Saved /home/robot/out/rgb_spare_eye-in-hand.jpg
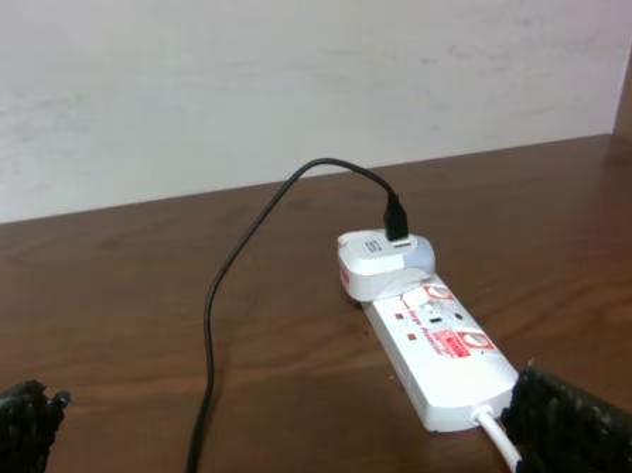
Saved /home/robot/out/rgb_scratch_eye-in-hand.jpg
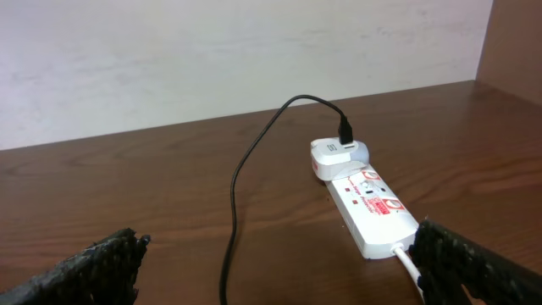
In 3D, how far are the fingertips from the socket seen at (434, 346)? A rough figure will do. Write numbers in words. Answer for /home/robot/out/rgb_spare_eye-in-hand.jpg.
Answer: Two hundred thirty-three millimetres
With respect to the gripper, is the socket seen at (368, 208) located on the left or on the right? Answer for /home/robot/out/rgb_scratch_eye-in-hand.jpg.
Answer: Right
